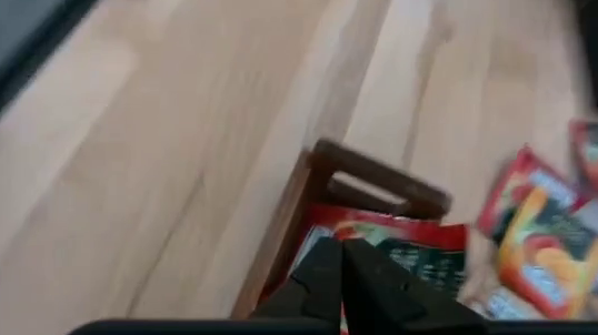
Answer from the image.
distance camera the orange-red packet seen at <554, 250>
That's 22.0 cm.
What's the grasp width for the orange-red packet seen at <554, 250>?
Looks like 6.0 cm.
